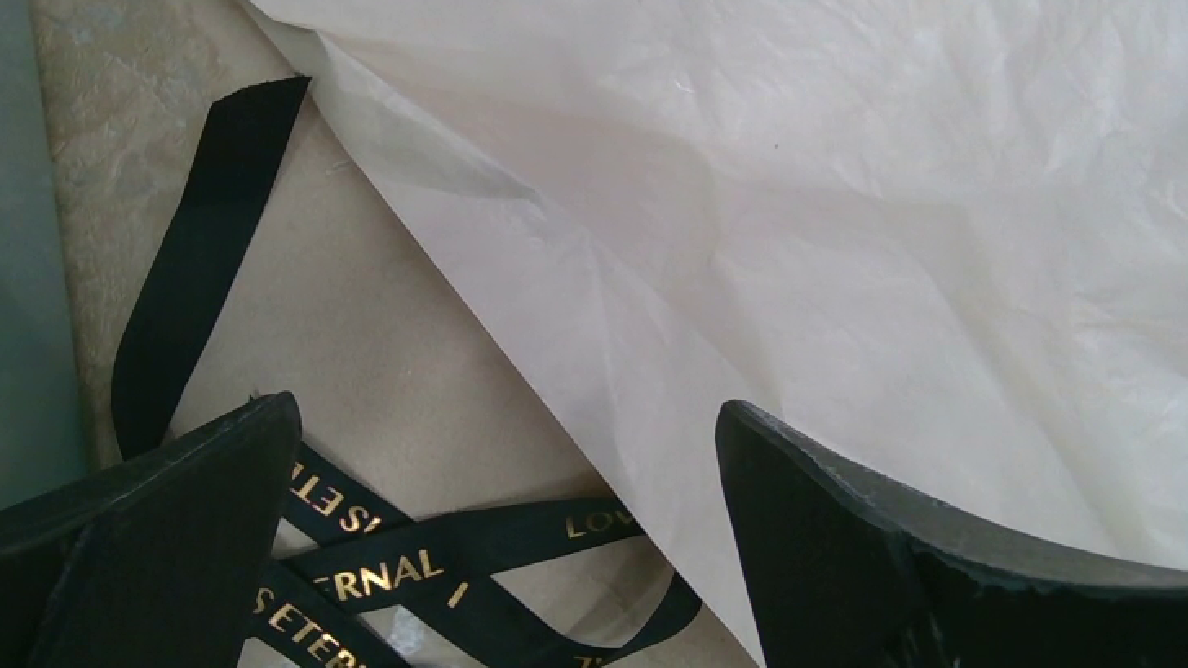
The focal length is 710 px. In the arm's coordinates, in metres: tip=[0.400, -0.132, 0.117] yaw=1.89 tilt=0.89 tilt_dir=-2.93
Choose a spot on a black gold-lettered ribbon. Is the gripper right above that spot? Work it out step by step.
Black gold-lettered ribbon: at (390, 561)
Where the gripper would land: (478, 376)
Offset right in the picture ≈ -0.029 m
Offset up in the picture ≈ -0.063 m
Picture right, in the arm's axes = (cos(yaw), sin(yaw)) = (cos(1.89), sin(1.89)) = (-0.314, 0.949)
Picture up, in the arm's axes = (-sin(yaw), cos(yaw)) = (-0.949, -0.314)
Move = offset right * picture right + offset up * picture up = -0.029 * (-0.314, 0.949) + (-0.063) * (-0.949, -0.314) = (0.069, -0.008) m
New position = tip + move = (0.400, -0.132) + (0.069, -0.008) = (0.469, -0.140) m
Length of the move = sqrt(0.069^2 + (-0.008)^2) = 0.069 m
Lined up (within 0.02 m)? 0.069 >= 0.02, so no
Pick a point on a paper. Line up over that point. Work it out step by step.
Paper: at (784, 149)
Where the gripper would land: (478, 376)
Offset right in the picture ≈ 0.117 m
Offset up in the picture ≈ 0.087 m
Picture right, in the arm's axes = (cos(yaw), sin(yaw)) = (cos(1.89), sin(1.89)) = (-0.314, 0.949)
Picture up, in the arm's axes = (-sin(yaw), cos(yaw)) = (-0.949, -0.314)
Move = offset right * picture right + offset up * picture up = 0.117 * (-0.314, 0.949) + 0.087 * (-0.949, -0.314) = (-0.119, 0.084) m
New position = tip + move = (0.400, -0.132) + (-0.119, 0.084) = (0.281, -0.048) m
Length of the move = sqrt((-0.119)^2 + 0.084^2) = 0.146 m
Lined up already (within 0.02 m)? 0.146 >= 0.02, so no
